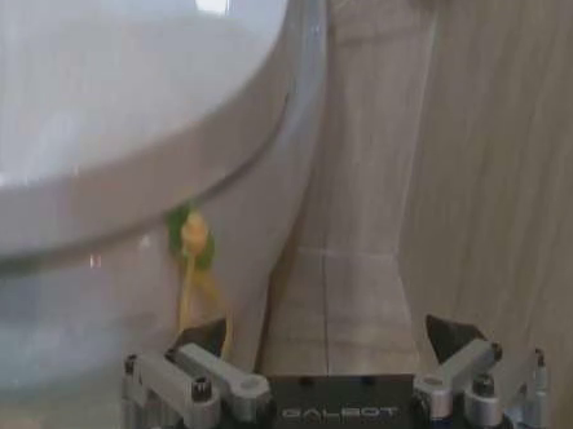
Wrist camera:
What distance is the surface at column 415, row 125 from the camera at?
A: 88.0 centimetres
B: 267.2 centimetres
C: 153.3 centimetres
A
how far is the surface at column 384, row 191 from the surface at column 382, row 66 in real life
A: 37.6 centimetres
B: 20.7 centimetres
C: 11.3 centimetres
B
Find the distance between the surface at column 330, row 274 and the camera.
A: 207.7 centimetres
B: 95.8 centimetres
B
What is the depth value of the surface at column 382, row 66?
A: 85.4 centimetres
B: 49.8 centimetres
A
